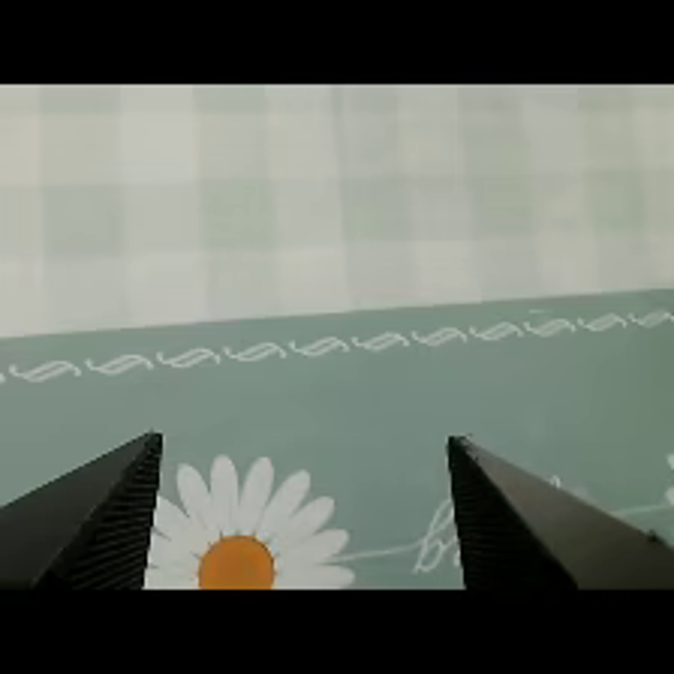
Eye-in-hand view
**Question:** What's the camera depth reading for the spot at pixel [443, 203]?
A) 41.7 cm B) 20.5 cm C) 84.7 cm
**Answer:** A) 41.7 cm

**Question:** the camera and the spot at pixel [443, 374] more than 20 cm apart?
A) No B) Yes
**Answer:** B) Yes

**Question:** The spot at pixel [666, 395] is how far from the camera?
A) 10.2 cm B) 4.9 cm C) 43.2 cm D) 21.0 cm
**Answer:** C) 43.2 cm

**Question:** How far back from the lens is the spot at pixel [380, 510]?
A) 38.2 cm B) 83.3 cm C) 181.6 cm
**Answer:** A) 38.2 cm

